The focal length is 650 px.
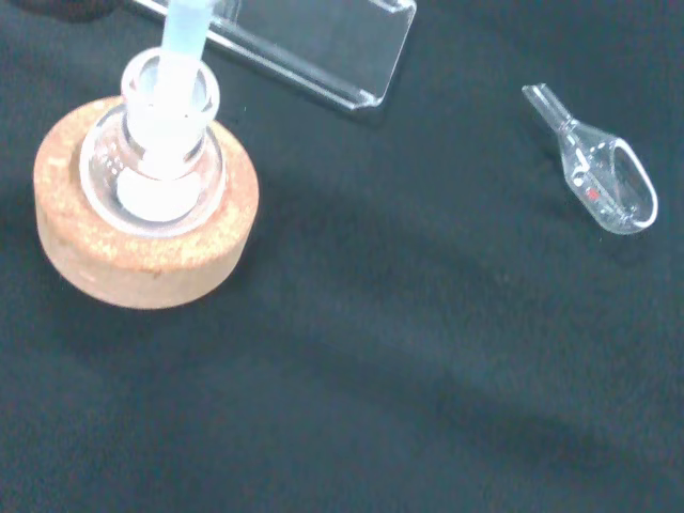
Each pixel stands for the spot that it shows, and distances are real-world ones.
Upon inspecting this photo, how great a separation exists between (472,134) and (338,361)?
166mm

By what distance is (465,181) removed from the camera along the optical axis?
13.41 inches

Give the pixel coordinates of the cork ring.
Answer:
(148, 269)

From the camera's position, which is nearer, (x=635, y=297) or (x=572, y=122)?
(x=635, y=297)

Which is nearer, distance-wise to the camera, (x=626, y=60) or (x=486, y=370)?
(x=486, y=370)

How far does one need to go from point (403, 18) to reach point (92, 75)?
18.7cm

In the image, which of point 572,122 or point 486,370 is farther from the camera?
point 572,122

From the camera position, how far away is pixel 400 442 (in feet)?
0.832

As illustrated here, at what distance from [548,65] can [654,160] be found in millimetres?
89

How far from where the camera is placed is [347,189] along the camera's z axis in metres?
0.309

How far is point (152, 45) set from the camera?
31.1cm

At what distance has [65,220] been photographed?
21.8 centimetres

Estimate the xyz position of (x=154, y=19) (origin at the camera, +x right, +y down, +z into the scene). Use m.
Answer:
(-0.092, -0.115, 0.318)

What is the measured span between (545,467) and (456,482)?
0.142 ft

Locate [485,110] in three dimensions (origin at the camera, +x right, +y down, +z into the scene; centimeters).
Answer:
(8.1, -8.5, 37.6)

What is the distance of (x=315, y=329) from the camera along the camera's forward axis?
265mm

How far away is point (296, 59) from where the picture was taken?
0.339 metres

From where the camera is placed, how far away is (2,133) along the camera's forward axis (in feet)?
0.850
